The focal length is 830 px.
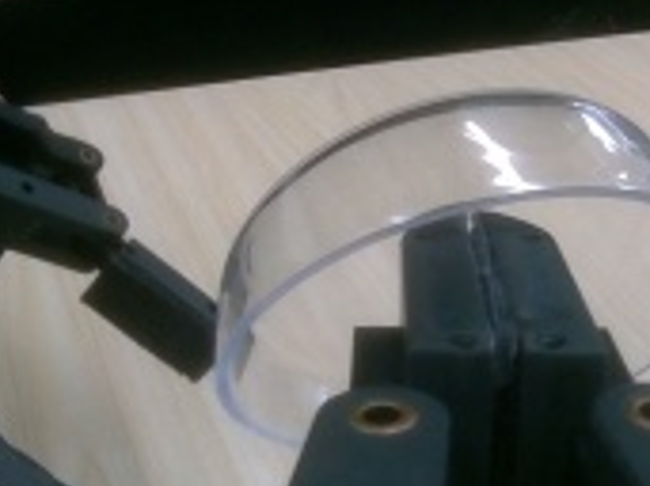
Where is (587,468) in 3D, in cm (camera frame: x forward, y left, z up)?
(7.0, -2.3, -2.0)

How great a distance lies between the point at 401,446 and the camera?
0.07m

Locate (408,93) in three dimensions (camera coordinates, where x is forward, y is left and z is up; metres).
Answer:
(0.499, -0.052, 0.091)

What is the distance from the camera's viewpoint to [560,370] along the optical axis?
7.6cm

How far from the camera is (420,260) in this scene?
9.7cm

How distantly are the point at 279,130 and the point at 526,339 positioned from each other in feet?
1.26

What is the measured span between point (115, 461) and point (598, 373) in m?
0.23

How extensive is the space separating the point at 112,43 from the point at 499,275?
882mm

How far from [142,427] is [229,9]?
0.75 metres

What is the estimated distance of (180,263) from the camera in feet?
1.18

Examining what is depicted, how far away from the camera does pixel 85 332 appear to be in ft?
1.06

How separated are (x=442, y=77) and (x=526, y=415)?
1.511 ft

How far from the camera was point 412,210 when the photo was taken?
0.360ft

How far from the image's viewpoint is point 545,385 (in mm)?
76

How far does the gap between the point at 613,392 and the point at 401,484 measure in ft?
0.07

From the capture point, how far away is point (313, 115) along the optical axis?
0.47 m

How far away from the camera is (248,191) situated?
406mm

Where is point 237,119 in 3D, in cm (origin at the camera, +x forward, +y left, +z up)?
(46.0, 4.7, 6.8)
